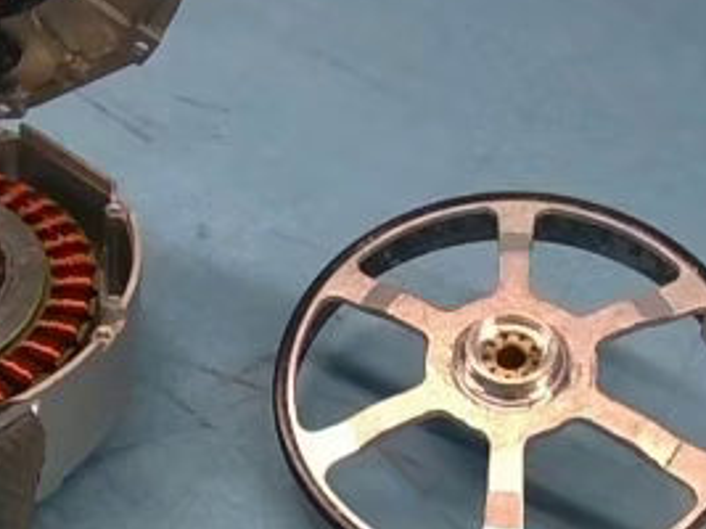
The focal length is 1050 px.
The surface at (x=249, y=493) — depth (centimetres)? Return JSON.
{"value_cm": 19.1}
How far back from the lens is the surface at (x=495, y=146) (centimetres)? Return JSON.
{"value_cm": 29.4}
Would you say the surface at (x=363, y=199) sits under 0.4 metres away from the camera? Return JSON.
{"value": true}
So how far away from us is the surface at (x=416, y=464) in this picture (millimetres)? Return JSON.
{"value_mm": 202}
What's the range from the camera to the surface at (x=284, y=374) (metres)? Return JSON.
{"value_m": 0.193}
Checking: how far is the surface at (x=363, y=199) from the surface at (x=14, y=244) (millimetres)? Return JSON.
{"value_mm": 99}
